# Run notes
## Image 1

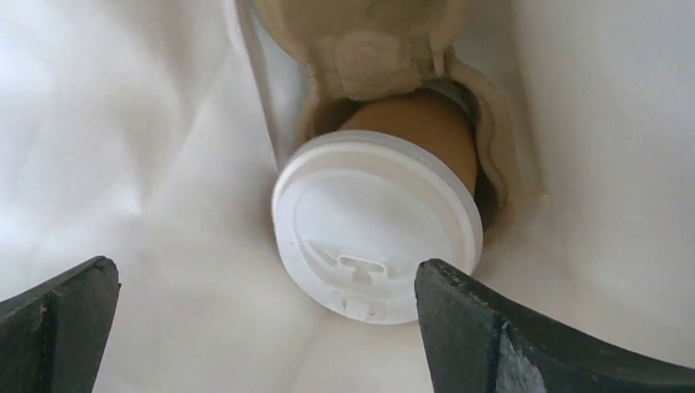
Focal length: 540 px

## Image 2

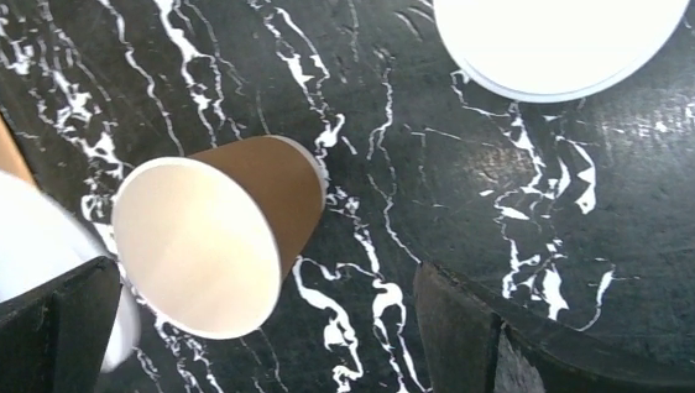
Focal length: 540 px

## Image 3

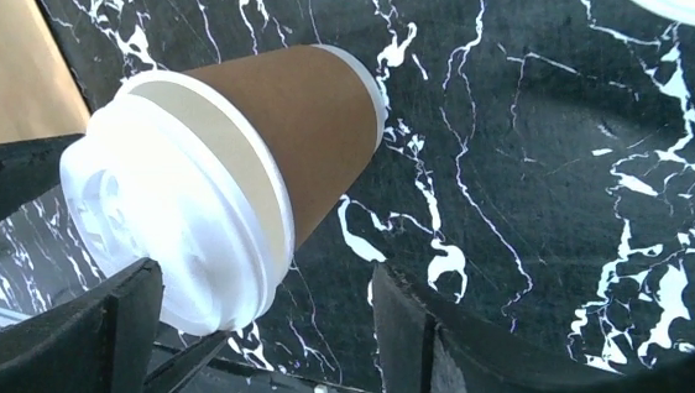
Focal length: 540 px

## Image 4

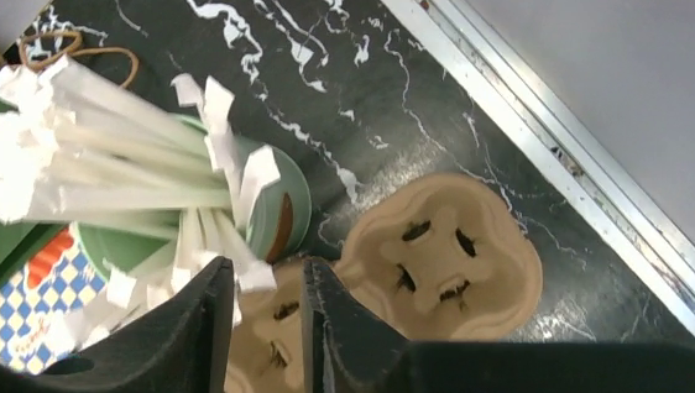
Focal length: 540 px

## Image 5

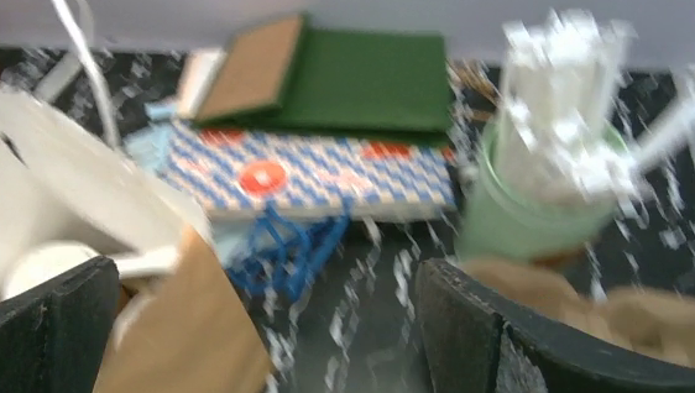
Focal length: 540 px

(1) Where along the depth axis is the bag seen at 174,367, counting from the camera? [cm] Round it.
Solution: ~30cm
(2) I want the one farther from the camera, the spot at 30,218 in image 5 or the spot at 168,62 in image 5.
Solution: the spot at 168,62 in image 5
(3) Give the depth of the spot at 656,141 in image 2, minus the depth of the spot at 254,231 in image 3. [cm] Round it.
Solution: 9cm
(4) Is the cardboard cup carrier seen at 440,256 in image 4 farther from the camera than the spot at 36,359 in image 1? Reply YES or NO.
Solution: YES
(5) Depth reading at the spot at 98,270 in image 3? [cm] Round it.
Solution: ~47cm
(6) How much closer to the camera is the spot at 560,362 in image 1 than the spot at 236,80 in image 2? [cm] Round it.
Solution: 22cm
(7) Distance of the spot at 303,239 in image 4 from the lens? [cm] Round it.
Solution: ~43cm
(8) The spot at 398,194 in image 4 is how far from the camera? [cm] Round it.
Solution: ~33cm
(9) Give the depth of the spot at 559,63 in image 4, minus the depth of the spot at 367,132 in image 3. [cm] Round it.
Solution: 16cm
